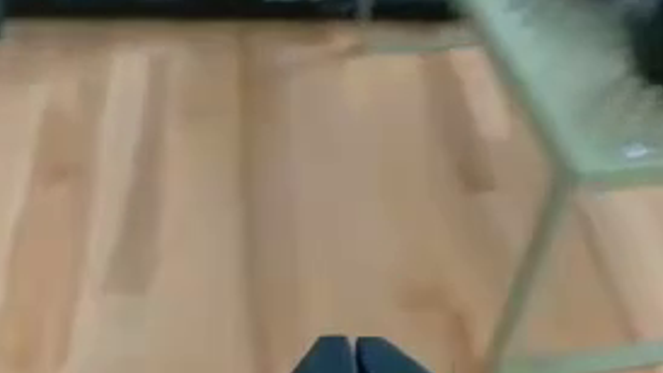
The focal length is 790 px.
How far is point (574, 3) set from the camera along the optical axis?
0.404m

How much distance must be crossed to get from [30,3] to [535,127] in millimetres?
444

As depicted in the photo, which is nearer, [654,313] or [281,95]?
[654,313]

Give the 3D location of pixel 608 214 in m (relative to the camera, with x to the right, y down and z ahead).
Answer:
(0.179, 0.019, 0.517)

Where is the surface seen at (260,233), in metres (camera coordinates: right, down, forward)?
(-0.044, 0.029, 0.480)

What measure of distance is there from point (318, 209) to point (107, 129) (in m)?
0.160

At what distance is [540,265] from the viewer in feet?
1.160

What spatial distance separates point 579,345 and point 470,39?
301 mm

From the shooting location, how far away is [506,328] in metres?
0.386

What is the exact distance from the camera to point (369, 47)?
2.089 ft

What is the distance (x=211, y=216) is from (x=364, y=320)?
120 millimetres

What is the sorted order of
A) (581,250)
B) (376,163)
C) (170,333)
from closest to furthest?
1. (170,333)
2. (581,250)
3. (376,163)

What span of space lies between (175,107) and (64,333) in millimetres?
202

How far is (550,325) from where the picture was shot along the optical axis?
1.466 feet

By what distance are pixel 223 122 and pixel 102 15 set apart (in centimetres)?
16.2

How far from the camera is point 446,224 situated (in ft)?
1.638

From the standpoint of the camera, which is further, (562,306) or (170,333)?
(562,306)

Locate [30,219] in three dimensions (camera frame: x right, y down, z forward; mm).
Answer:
(-185, 20, 473)

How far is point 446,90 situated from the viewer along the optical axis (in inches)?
23.76

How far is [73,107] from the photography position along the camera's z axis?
554 mm

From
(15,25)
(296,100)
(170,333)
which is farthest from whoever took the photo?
(15,25)

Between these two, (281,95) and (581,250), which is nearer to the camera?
(581,250)

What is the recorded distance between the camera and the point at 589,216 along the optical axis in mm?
516
